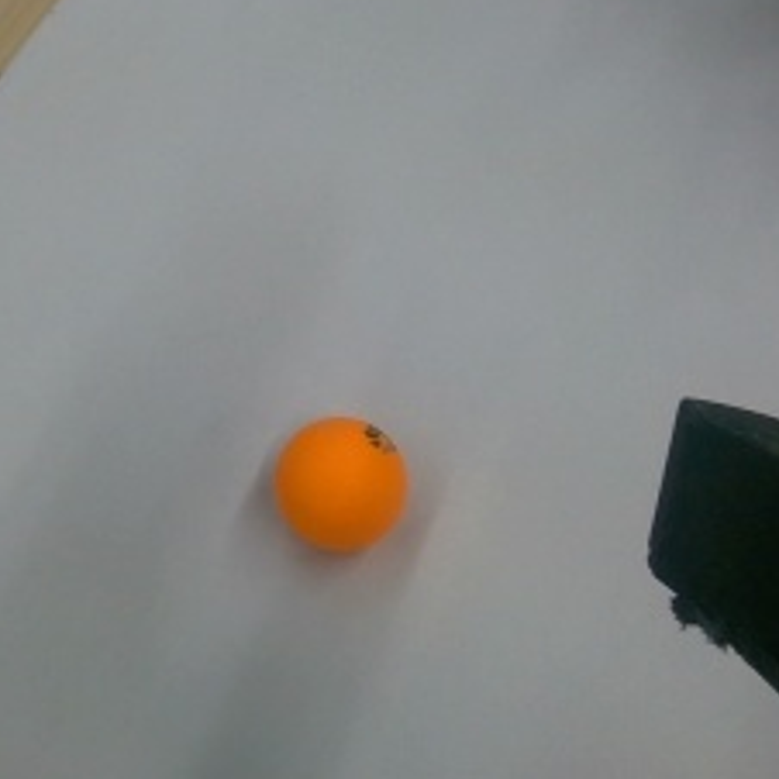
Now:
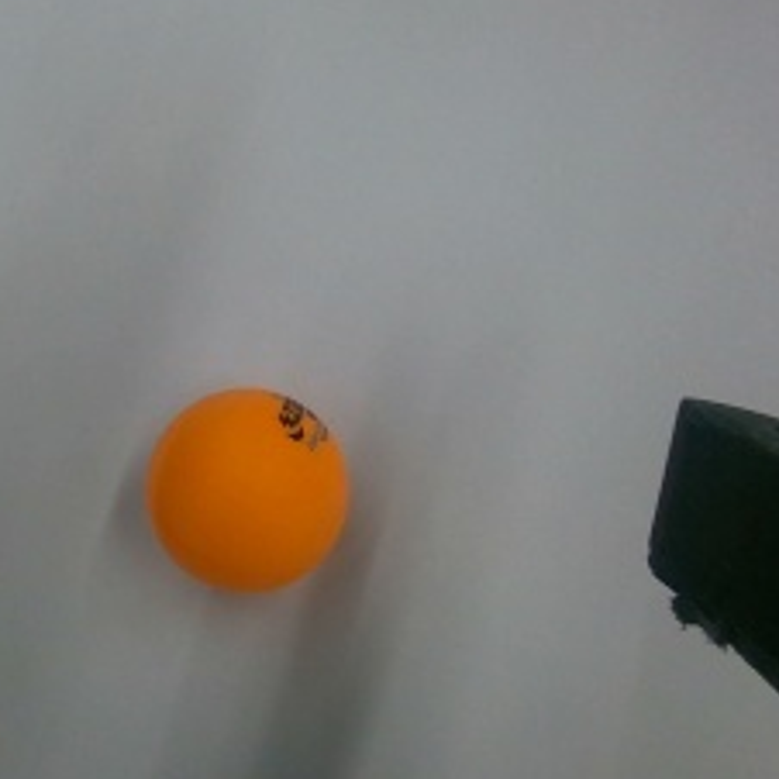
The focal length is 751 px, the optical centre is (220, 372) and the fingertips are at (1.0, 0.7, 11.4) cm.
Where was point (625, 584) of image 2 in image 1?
[627, 579]
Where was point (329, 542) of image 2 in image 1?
[393, 520]
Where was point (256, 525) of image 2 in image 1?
[342, 500]
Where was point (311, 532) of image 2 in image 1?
[381, 512]
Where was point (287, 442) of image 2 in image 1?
[367, 450]
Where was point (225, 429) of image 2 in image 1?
[322, 443]
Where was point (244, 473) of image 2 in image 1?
[333, 472]
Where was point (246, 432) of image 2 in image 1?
[339, 440]
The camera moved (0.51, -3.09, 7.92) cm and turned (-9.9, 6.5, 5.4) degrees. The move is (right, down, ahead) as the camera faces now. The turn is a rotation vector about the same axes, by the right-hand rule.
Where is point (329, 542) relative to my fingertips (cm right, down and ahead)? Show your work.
In image 1: (393, 520)
Lens distortion: small
Without the rotation = (393, 520) rotated by (9.9, -6.5, -5.4) degrees = (310, 375)
Shift in y = 375 - 542 = -167 px
Pixels from centre = 375 - 372 = 3 px
Depth = (focal length * move down - pixels from centre * move ahead) / shift = (751 * (-3.09) - 3 * 7.92) / (-167) = (-2320.59 - 23.76) / (-167) = -2344.35 / (-167) = 14.0 cm
Right of the camera = (x - centre x) * depth / focal length = (329 - 220) * 14.0 / 751 = 2.0 cm
Down from the camera = (y - centre y) * depth / focal length = (542 - 372) * 14.0 / 751 = 3.2 cm
From the fingertips = (right, down, depth) - fingertips = (2.0, 3.2, 14.0) - (1.0, 0.7, 11.4) = (1.0, 2.5, 2.6) cm
Between the fingers? no
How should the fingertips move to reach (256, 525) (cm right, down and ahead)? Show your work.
In image 1: (342, 500)
Lens distortion: small
Without the rotation = (342, 500) rotated by (9.9, -6.5, -5.4) degrees = (260, 361)
Shift in y = 361 - 525 = -164 px
Pixels from centre = 361 - 372 = -11 px
Depth = (focal length * move down - pixels from centre * move ahead) / shift = (751 * (-3.09) - (-11) * 7.92) / (-164) = (-2320.59 - (-87.12)) / (-164) = -2233.47 / (-164) = 13.6 cm
Right of the camera = (x - centre x) * depth / focal length = (256 - 220) * 13.6 / 751 = 0.7 cm
Down from the camera = (y - centre y) * depth / focal length = (525 - 372) * 13.6 / 751 = 2.8 cm
From the fingertips = (right, down, depth) - fingertips = (0.7, 2.8, 13.6) - (1.0, 0.7, 11.4) = (-0.3, 2.1, 2.2) cm
Between the fingers? no
